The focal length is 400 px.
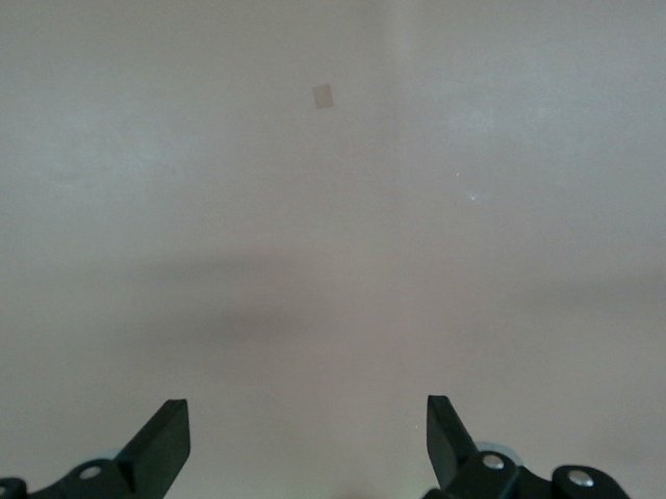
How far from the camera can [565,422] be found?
0.615 m

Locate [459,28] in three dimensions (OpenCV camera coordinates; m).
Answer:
(0.159, -0.292, 0.517)

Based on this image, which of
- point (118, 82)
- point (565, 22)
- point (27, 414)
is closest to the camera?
point (565, 22)

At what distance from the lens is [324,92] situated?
542 mm

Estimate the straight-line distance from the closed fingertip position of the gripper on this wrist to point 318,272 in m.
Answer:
0.428

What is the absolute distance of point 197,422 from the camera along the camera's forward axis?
0.650m

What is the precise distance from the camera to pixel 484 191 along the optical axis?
556 millimetres

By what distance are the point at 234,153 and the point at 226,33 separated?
0.512 ft

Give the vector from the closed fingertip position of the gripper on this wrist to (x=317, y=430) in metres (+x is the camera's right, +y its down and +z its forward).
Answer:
(-0.019, 0.220, 0.477)

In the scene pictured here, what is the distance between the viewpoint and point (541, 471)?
634 mm

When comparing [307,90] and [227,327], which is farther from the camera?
[227,327]

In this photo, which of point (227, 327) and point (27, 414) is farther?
point (27, 414)

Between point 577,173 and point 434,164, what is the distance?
0.634 feet

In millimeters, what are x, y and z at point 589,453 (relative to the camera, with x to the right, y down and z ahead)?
(395, 312, 623)

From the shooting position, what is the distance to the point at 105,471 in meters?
0.105

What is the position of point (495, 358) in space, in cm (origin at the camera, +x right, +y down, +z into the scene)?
(23.9, 15.6, 60.1)

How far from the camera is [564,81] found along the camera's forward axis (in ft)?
1.714

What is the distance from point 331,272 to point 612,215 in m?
0.398

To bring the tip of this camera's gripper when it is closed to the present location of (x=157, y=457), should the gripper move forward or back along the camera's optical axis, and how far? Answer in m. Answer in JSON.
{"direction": "back", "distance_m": 0.040}

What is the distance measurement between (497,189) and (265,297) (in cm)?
36.5

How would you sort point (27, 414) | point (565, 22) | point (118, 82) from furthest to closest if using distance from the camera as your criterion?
point (27, 414) > point (118, 82) > point (565, 22)

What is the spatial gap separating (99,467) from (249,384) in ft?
1.821

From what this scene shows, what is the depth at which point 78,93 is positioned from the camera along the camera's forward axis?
559 millimetres

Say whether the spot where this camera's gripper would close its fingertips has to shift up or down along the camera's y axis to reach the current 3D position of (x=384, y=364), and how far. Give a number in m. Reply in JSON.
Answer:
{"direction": "down", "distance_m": 0.106}

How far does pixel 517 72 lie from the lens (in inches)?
20.62

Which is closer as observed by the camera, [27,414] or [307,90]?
[307,90]

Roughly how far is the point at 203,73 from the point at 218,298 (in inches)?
12.60
